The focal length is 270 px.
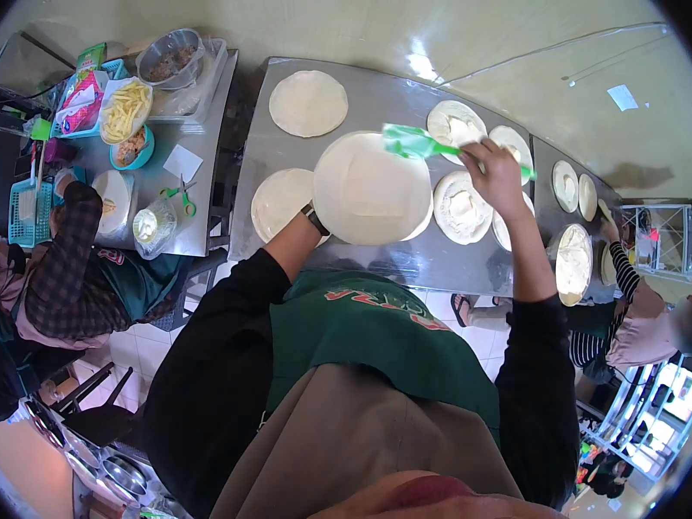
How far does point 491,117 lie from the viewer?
0.682 m

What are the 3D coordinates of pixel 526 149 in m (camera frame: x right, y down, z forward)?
(0.603, -0.358, 0.675)

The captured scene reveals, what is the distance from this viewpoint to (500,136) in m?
0.664

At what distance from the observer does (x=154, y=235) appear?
1.588 ft

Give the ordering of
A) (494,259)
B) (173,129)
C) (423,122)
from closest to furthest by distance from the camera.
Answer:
(173,129), (423,122), (494,259)

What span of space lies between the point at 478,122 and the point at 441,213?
13.02 inches

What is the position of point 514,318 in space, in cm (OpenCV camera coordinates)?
(27.4, 9.6, 36.1)

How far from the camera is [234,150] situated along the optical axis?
779 mm

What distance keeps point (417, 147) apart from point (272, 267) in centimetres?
29.9

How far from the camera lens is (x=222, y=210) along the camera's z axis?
0.769m

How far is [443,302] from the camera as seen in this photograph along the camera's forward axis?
4.600ft

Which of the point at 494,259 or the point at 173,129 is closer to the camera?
the point at 173,129

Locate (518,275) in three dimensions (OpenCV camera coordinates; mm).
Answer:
(259, 24, 337)

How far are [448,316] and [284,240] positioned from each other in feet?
4.275

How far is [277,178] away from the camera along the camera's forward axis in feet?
1.957

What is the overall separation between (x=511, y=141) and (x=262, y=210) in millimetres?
774

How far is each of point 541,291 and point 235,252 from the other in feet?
2.130

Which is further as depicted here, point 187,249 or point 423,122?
point 423,122

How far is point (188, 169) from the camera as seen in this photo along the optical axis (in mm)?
542

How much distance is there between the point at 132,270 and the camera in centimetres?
60.1

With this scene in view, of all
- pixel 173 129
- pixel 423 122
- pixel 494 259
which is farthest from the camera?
pixel 494 259

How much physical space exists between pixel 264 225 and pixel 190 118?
0.352m
